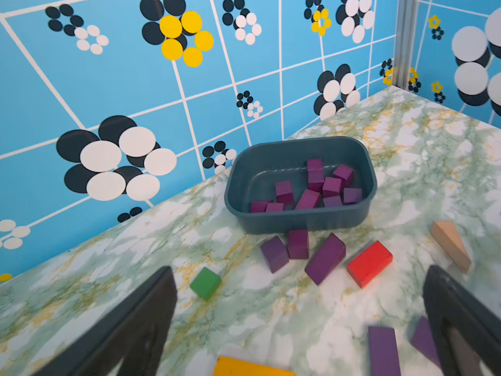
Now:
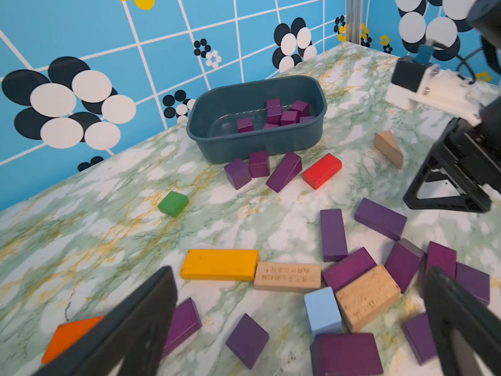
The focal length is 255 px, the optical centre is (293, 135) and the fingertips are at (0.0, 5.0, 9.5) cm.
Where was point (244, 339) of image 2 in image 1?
out of view
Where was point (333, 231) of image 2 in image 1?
[384, 362]
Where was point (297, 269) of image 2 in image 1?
out of view
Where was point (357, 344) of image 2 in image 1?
out of view
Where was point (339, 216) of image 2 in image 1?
[391, 339]
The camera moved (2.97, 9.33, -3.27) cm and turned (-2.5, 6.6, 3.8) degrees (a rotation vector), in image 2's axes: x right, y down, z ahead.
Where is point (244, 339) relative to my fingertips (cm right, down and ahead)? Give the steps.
In image 1: out of view, so can't triangulate
Depth ≈ 24.9 cm
Right of the camera ≈ -4.9 cm
Down from the camera ≈ 18.8 cm
From the fingertips = (right, down, depth) - fingertips = (-4.9, 18.8, 24.9) - (0.0, 5.0, 9.5) = (-4.9, 13.8, 15.4) cm
Between the fingers? no
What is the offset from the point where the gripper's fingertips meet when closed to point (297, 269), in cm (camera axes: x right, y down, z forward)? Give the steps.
In image 1: out of view, so can't triangulate
Depth ≈ 29.3 cm
Right of the camera ≈ 0.5 cm
Down from the camera ≈ 14.5 cm
From the fingertips = (right, down, depth) - fingertips = (0.5, 14.5, 29.3) - (0.0, 5.0, 9.5) = (0.5, 9.5, 19.8) cm
Between the fingers? no
